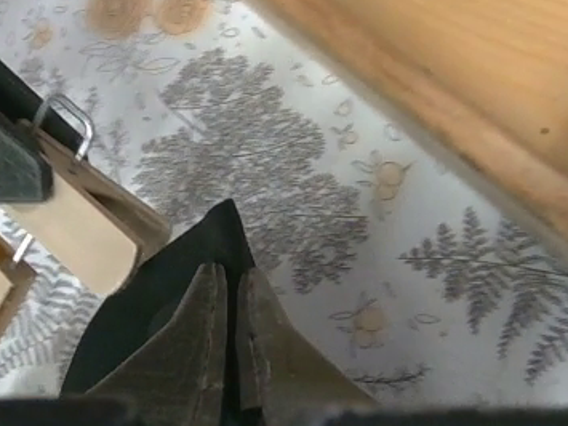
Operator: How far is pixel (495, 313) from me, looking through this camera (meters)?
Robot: 0.264 m
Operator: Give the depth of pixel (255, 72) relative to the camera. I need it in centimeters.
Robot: 32.5 cm
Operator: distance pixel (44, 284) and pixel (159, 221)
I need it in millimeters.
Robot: 170 mm
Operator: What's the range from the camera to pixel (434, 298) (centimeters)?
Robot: 27.3 cm
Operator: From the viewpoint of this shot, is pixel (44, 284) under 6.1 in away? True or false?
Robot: false
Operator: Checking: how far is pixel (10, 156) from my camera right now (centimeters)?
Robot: 17.9 cm
